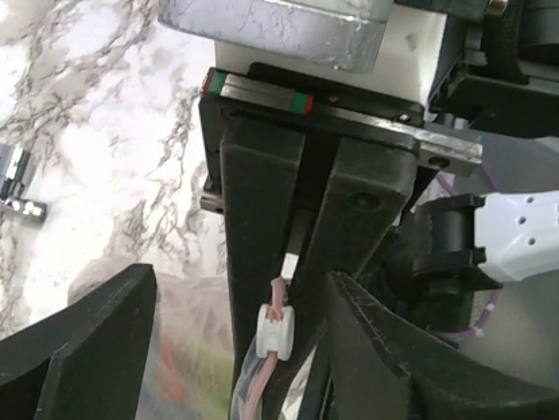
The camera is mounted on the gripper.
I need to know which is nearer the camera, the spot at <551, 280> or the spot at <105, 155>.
spot at <105, 155>
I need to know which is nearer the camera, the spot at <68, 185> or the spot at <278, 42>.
spot at <278, 42>
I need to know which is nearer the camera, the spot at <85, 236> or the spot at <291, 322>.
spot at <291, 322>
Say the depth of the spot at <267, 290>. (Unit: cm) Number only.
17.0
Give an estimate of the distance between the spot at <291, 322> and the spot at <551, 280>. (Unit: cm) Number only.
57.9
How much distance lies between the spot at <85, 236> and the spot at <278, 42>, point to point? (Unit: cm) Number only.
42.3
